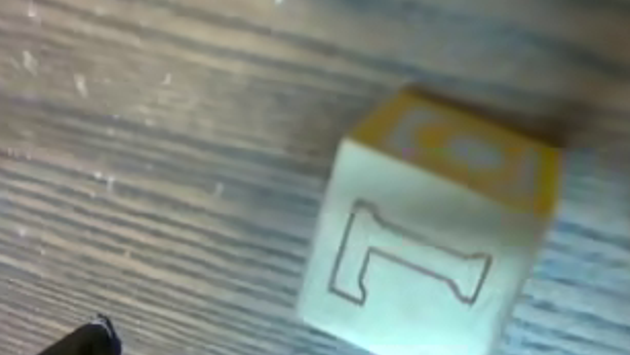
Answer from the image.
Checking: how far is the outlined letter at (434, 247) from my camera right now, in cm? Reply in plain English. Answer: Approximately 9.0 cm.
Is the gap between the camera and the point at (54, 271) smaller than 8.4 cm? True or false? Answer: false
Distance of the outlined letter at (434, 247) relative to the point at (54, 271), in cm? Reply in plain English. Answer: It's about 10.5 cm.
